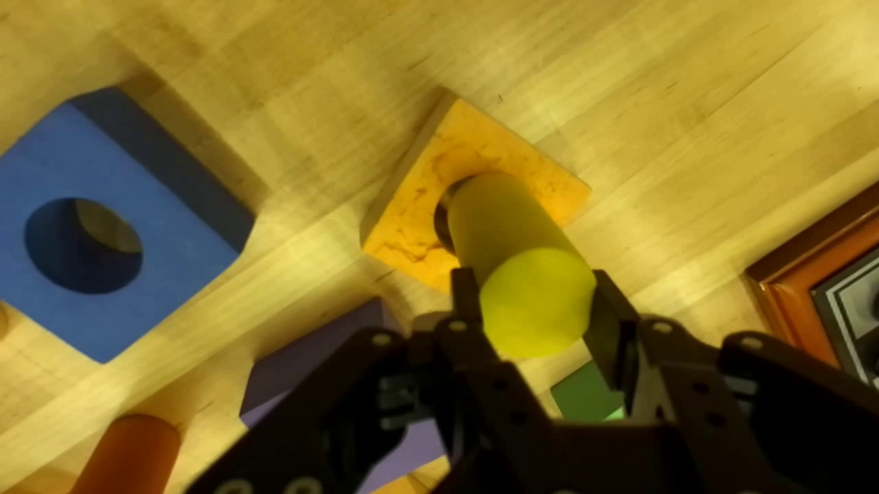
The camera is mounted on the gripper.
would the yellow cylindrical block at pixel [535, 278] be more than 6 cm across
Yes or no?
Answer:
no
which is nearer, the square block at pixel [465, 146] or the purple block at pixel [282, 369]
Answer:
Of the square block at pixel [465, 146] and the purple block at pixel [282, 369], nearest the camera position is the square block.
